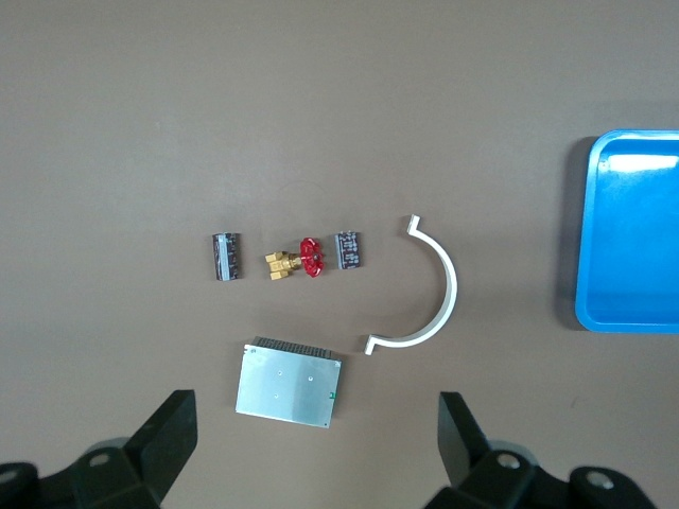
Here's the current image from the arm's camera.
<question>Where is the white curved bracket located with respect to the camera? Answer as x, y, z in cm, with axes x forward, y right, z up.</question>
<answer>(55.3, 10.5, -10.4)</answer>
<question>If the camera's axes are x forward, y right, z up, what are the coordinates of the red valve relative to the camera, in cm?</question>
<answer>(52.6, -4.1, 1.6)</answer>
